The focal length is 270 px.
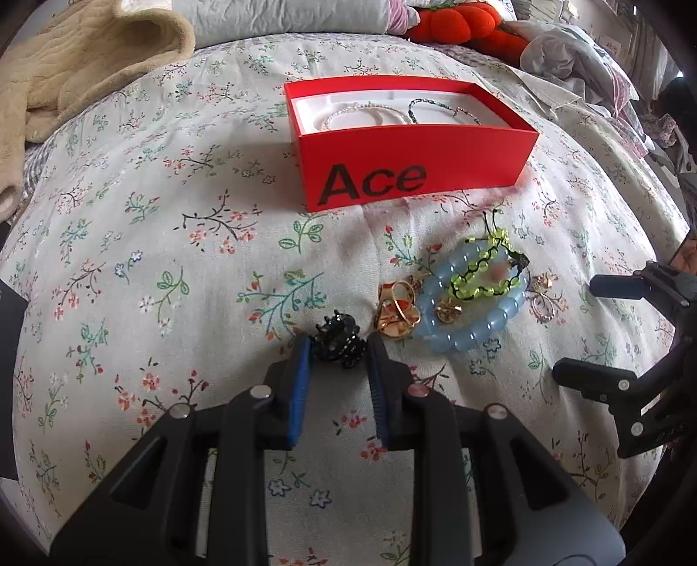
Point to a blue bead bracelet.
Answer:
(471,314)

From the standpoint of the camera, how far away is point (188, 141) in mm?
211

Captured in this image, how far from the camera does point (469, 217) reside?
0.515 ft

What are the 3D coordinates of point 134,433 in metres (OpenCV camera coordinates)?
(-0.100, 0.079, 0.086)

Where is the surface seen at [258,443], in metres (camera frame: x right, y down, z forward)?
(-0.021, 0.046, 0.060)

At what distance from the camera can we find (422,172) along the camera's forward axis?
0.16 metres

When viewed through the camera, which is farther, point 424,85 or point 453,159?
point 424,85

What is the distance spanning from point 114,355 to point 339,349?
12.6 cm

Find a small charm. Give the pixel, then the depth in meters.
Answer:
[543, 300], 0.131 meters

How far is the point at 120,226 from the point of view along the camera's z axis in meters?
0.15

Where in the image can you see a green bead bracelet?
[484,265]

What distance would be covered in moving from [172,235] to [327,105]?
5.76 inches

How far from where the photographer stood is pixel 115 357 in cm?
10.5

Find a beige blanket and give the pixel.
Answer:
[78, 65]

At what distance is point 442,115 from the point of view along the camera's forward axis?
172 mm

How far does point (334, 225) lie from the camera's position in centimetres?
16.1

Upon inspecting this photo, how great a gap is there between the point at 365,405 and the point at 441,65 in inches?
20.62

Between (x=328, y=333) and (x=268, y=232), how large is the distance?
7.5 cm

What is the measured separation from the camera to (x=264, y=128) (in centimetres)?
21.3

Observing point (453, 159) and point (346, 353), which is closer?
point (346, 353)

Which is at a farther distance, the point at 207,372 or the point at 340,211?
the point at 340,211

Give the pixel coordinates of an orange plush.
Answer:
(461,24)
